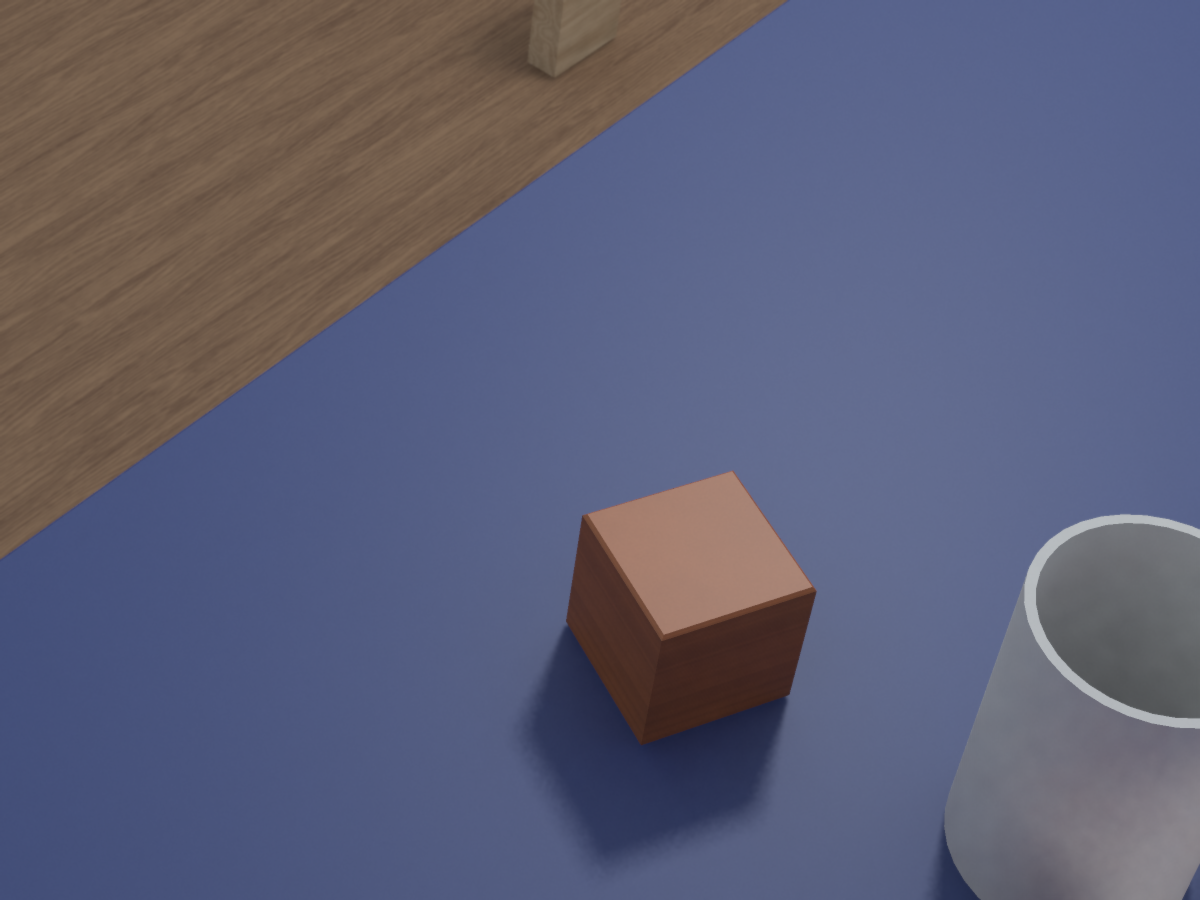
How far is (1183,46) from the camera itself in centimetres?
96.6

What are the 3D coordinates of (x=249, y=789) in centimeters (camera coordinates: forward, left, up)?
(67.9, 9.6, -9.3)

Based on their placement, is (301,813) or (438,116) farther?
(438,116)

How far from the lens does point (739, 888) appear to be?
67.4 centimetres

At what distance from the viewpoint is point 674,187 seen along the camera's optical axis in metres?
0.874

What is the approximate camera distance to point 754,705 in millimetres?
716

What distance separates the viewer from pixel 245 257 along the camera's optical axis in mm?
2124

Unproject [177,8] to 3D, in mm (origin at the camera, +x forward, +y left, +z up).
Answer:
(2352, 399, 417)

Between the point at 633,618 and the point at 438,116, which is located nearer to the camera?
the point at 633,618

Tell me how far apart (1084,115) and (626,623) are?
13.51 inches

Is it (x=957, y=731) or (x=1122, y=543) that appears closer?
(x=1122, y=543)

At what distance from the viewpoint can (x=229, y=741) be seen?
2.262 feet

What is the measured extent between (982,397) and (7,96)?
1592mm

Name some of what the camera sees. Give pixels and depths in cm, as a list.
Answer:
- cube (688, 606): 67.7 cm

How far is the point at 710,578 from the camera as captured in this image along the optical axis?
2.248 feet

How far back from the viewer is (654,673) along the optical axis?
0.680m

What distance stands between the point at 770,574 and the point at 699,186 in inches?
8.94

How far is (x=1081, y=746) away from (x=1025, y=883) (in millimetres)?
61
